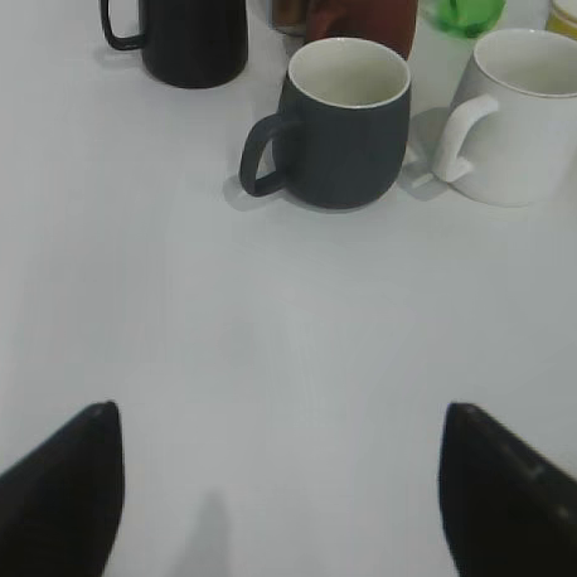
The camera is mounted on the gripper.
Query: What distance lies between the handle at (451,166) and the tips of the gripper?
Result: 33.2cm in a straight line.
